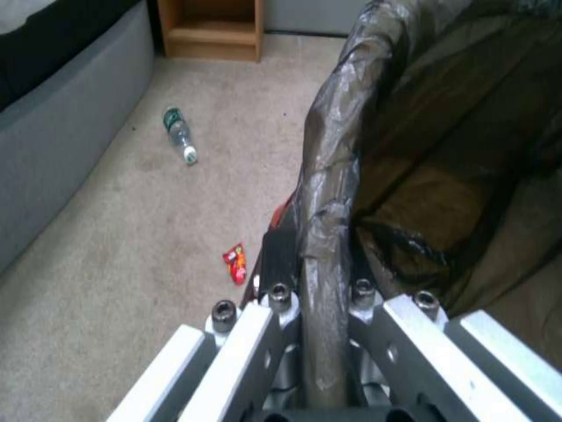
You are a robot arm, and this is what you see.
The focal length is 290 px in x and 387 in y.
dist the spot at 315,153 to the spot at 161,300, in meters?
About 0.51 m, straight-line.

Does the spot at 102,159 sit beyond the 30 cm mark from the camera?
yes

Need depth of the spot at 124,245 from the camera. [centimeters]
I'd estimate 61 cm.

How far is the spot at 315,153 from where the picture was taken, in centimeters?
12 cm, roughly.

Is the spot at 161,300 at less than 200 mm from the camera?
no

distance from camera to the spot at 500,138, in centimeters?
Roughly 20 cm.

